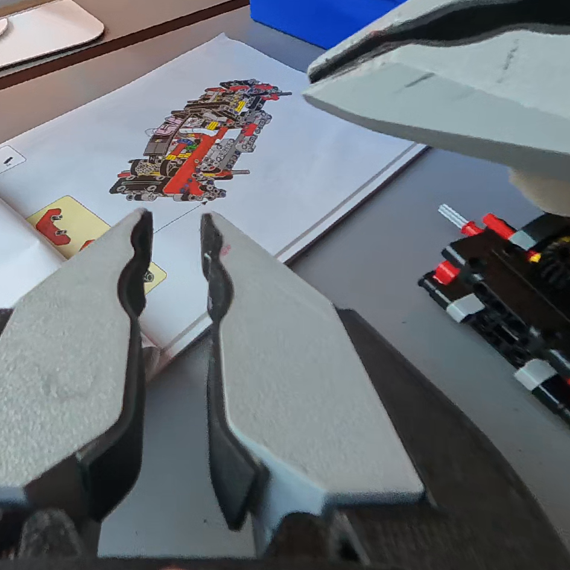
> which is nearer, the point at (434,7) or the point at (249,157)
the point at (434,7)
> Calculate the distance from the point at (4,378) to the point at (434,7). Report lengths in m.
0.111 meters
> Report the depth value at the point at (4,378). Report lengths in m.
0.072 meters
